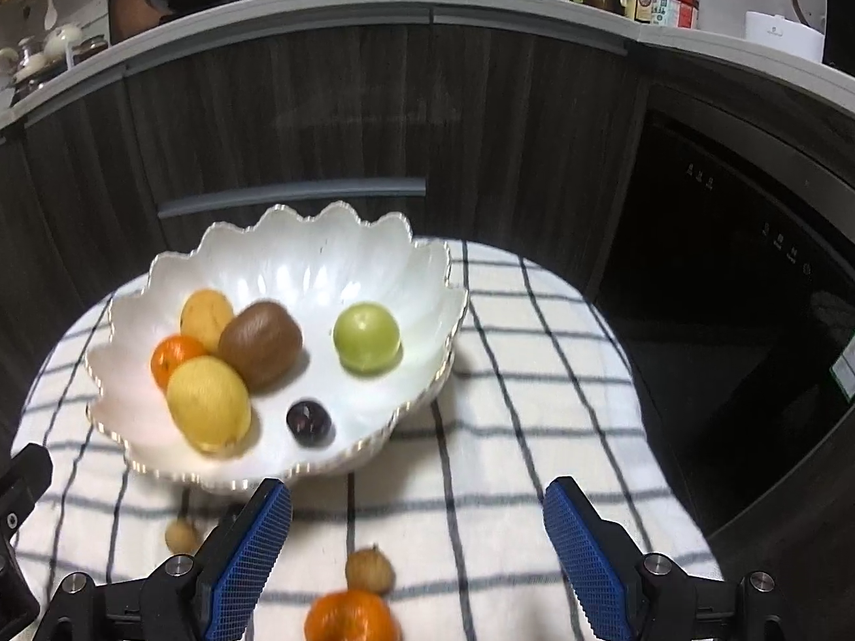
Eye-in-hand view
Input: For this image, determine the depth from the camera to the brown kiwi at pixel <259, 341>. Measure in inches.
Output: 10 inches
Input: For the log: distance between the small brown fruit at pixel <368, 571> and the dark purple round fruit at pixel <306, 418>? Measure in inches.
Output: 4 inches
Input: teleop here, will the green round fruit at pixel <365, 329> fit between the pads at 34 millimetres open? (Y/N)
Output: N
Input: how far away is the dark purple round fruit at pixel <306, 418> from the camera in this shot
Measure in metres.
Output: 0.24 metres
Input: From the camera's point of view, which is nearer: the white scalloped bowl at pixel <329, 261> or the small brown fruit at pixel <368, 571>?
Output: the small brown fruit
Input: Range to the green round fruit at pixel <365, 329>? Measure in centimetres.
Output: 27 centimetres
